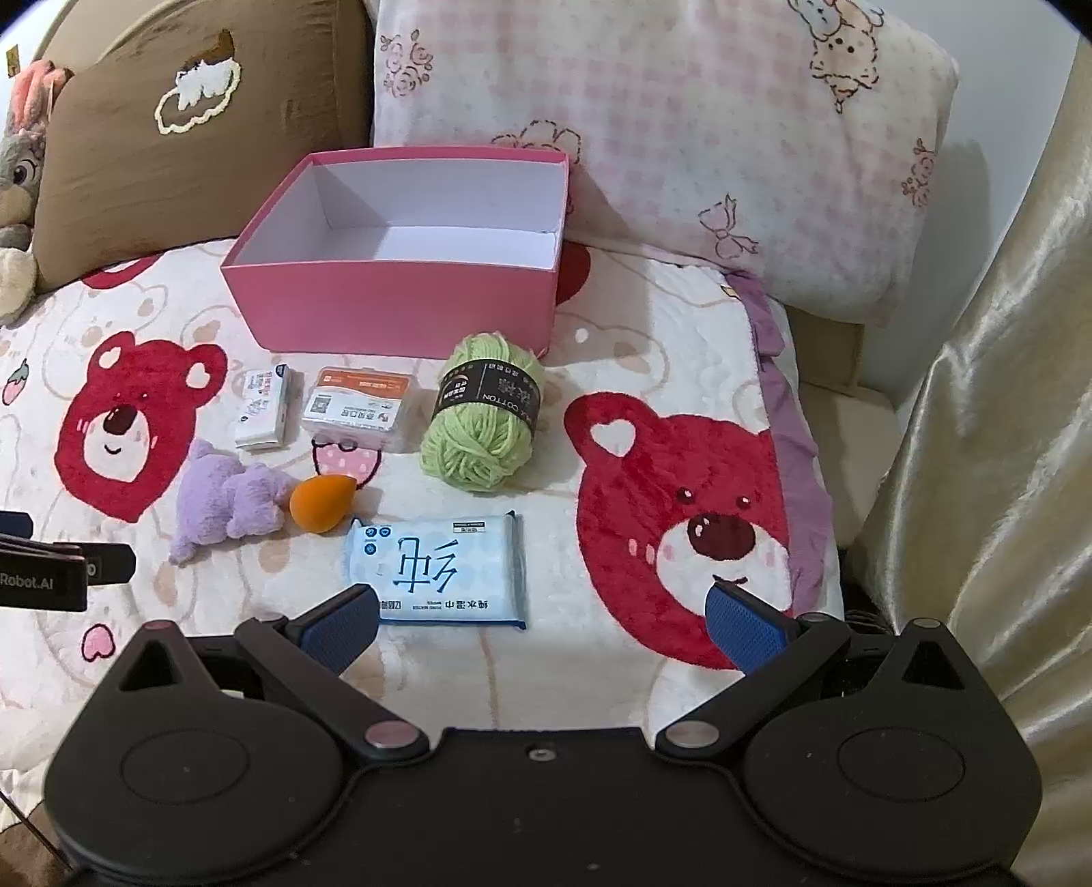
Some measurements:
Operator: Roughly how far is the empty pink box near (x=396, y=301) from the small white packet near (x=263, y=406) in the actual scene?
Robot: Roughly 14.8 centimetres.
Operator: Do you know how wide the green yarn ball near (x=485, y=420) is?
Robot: Roughly 7.3 centimetres.
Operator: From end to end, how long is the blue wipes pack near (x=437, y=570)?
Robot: Roughly 11.9 centimetres.
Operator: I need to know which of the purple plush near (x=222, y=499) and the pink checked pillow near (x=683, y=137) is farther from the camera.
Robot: The pink checked pillow.
